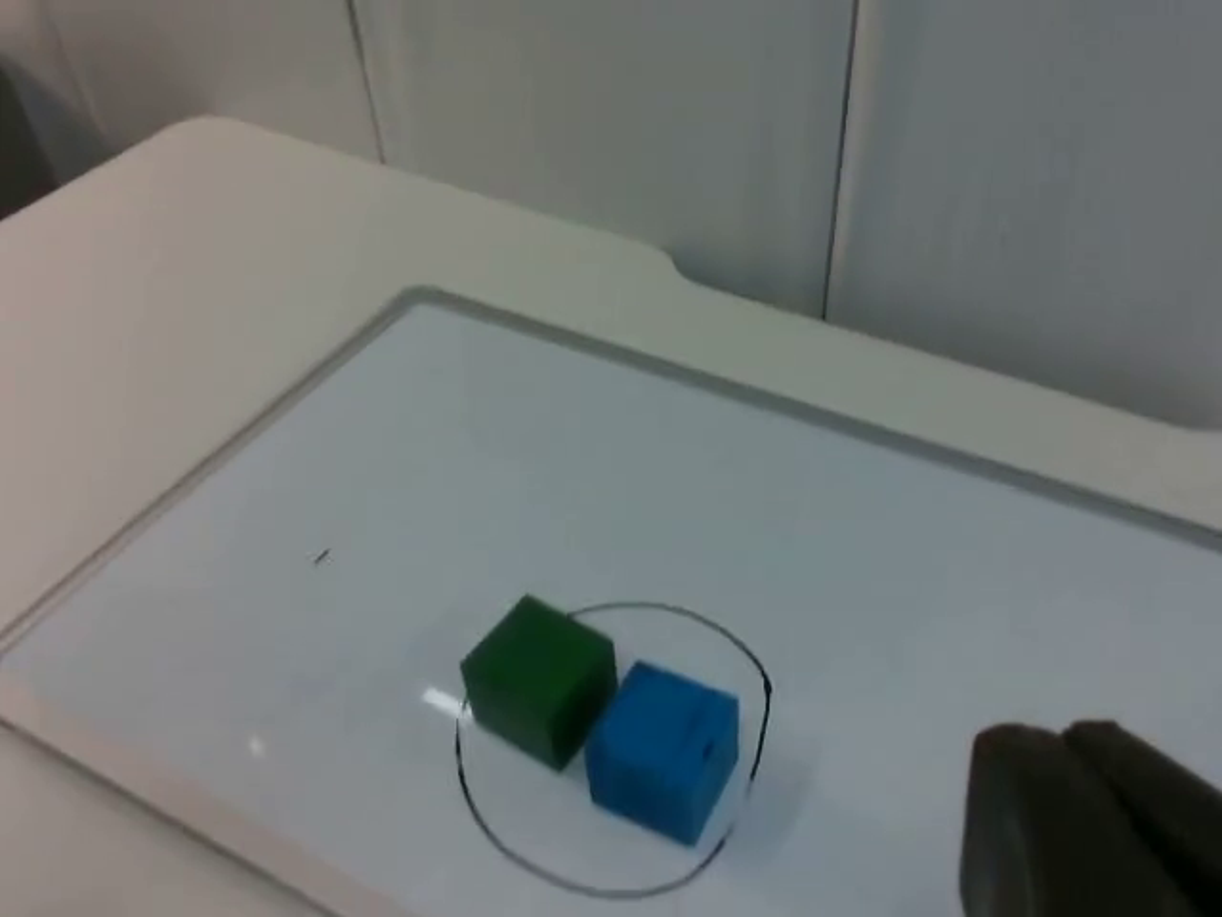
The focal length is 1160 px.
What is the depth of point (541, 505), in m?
0.650
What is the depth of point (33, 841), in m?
0.524
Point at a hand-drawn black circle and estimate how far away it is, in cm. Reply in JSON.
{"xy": [510, 854], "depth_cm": 50.0}
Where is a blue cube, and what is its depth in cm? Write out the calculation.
Pixel: (663, 740)
Endpoints: (631, 818), (694, 681)
Size in the image = sqrt((694 - 631)**2 + (818 - 681)**2) = 151 px
Physical size ~ 6.5 cm
Distance = focal length * physical size / size in the image = 1160 * 6.5 / 151 = 49.9 cm
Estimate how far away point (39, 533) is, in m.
0.663
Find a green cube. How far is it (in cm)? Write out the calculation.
Pixel: (541, 673)
Endpoints: (501, 736), (573, 621)
Size in the image = sqrt((573 - 501)**2 + (736 - 621)**2) = 136 px
Physical size ~ 6.2 cm
Distance = focal length * physical size / size in the image = 1160 * 6.2 / 136 = 52.9 cm
